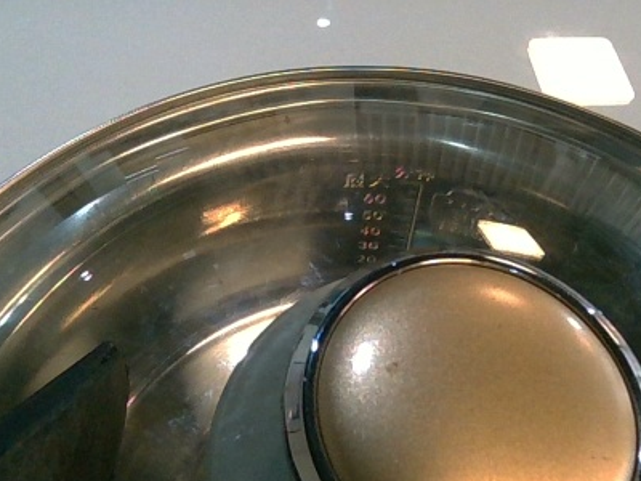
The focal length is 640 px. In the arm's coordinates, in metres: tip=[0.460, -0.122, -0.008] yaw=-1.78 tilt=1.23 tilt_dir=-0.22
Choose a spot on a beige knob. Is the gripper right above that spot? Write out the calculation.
Beige knob: at (478, 412)
Going straight down, the gripper lands at: (384, 373)
Error right in the picture ~ 0.008 m
Error up in the picture ~ -0.018 m
Picture right, in the arm's axes = (cos(yaw), sin(yaw)) = (cos(-1.78), sin(-1.78)) = (-0.208, -0.978)
Picture up, in the arm's axes = (-sin(yaw), cos(yaw)) = (0.978, -0.208)
Move = error right * picture right + error up * picture up = 0.008 * (-0.208, -0.978) + (-0.018) * (0.978, -0.208) = (-0.019, -0.004) m
Target = tip + move = (0.460, -0.122) + (-0.019, -0.004) = (0.441, -0.126) m
Distance to move = sqrt((-0.019)**2 + (-0.004)**2) = 0.019 m
Lined up (within 0.02 m)? 0.019 < 0.02, so yes
